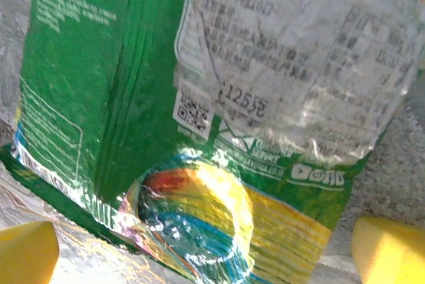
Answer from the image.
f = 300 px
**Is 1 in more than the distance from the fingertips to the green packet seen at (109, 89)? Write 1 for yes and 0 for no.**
0

